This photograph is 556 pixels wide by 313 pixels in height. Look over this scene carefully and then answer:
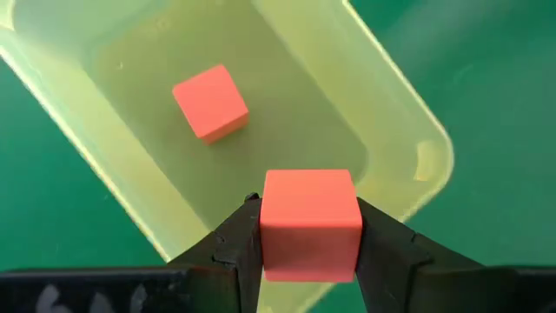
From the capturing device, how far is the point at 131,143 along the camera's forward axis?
155 millimetres

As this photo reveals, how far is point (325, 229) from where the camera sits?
3.21 inches

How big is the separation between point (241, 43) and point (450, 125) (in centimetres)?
15.6

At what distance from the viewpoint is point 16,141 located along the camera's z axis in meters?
0.16

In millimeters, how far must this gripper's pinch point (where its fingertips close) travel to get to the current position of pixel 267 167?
68

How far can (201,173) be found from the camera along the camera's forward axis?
0.551 ft

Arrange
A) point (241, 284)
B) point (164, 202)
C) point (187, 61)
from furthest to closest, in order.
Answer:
point (187, 61), point (164, 202), point (241, 284)

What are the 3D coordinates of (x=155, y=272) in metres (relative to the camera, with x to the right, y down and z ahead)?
(-0.016, 0.014, 0.035)

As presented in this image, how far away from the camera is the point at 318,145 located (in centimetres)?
18.0

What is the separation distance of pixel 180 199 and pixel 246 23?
0.12 m

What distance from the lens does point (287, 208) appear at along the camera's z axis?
8.6cm

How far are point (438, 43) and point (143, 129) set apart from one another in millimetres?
210

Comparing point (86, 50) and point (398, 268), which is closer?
point (398, 268)

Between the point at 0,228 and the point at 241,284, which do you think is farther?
the point at 0,228

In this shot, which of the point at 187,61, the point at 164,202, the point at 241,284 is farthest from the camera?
the point at 187,61

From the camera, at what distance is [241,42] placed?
179 mm

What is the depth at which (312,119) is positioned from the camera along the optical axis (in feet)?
0.59

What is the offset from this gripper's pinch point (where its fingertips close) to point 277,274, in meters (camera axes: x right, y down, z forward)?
(-0.011, 0.018, -0.018)

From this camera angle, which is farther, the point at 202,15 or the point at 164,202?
the point at 202,15

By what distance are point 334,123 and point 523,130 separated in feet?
0.49

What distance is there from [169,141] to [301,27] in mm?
102

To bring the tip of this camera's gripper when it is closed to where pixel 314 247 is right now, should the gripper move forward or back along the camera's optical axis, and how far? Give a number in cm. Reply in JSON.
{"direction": "back", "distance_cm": 2.5}

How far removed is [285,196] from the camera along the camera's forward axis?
9.1cm

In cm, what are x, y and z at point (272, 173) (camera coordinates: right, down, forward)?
(-0.3, 0.5, 10.2)

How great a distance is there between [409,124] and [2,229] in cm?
22.8

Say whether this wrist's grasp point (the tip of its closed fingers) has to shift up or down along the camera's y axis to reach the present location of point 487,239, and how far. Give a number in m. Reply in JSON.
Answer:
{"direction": "down", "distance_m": 0.038}

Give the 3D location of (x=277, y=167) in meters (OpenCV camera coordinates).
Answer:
(-0.002, 0.005, 0.175)
